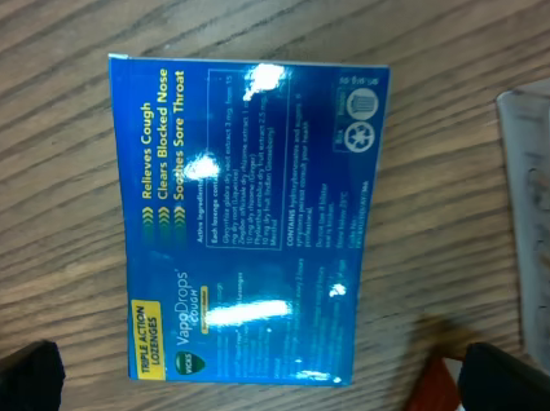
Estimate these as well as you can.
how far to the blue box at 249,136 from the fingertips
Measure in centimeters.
6.5 cm
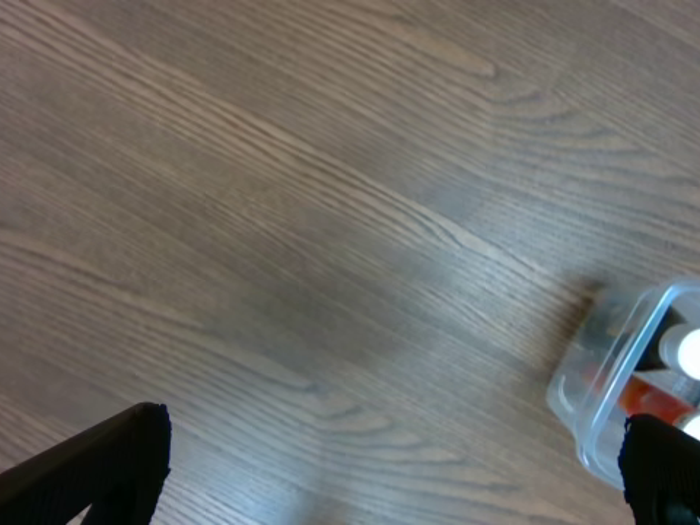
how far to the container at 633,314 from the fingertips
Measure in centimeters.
25.2 cm
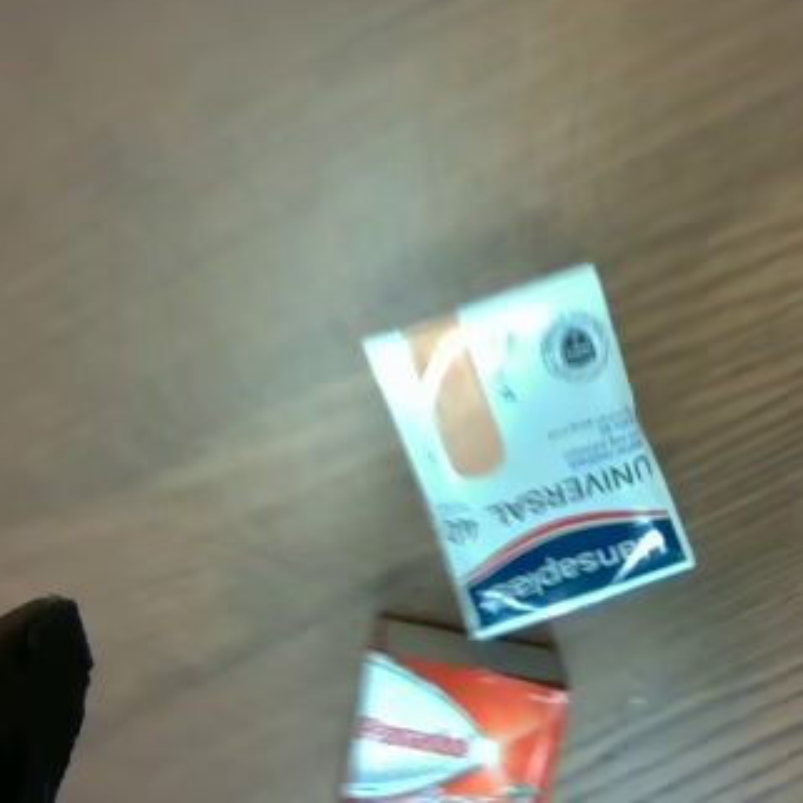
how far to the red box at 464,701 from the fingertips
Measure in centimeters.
20.4 cm
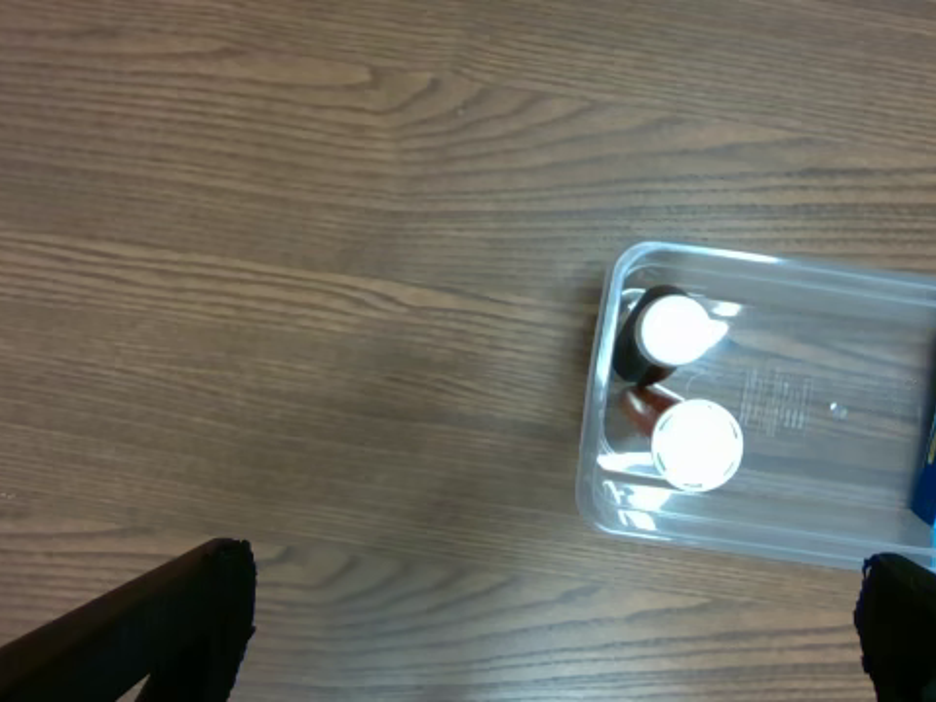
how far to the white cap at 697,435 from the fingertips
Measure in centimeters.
15.0 cm
